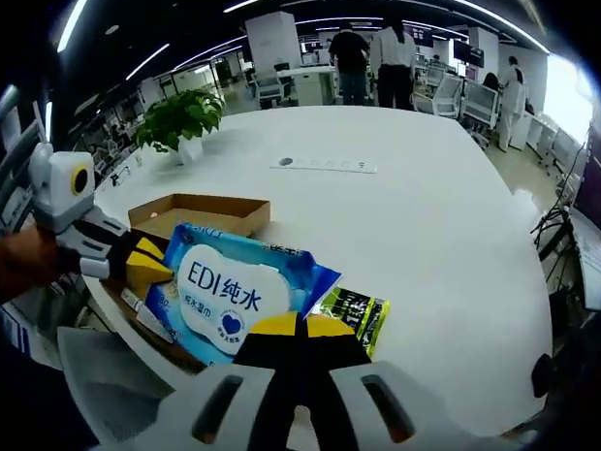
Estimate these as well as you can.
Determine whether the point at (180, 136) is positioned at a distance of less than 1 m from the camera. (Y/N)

Y.

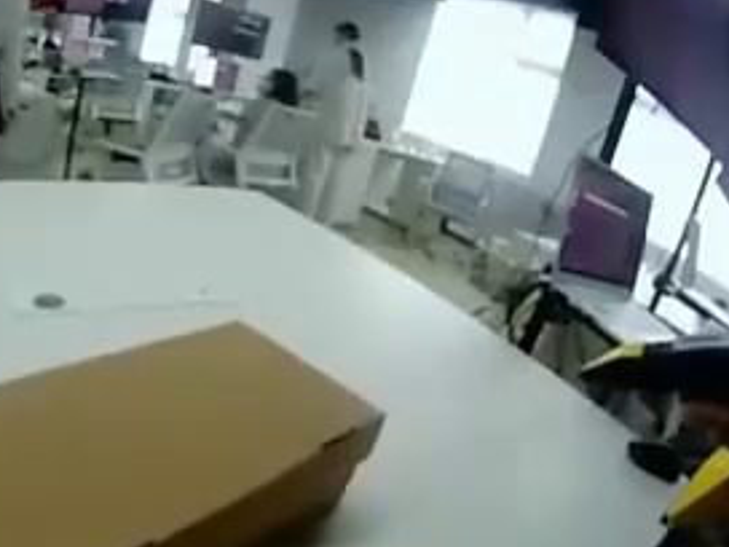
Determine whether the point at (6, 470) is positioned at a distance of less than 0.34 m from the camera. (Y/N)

Y.

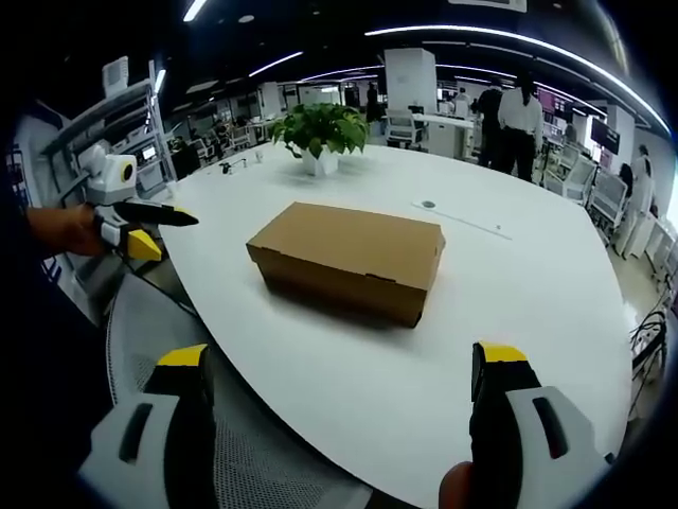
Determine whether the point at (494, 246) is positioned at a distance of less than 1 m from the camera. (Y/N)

Y.

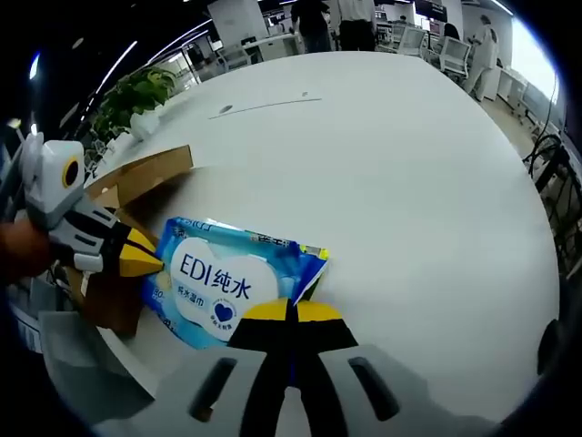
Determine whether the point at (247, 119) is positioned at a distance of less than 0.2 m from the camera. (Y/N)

N.

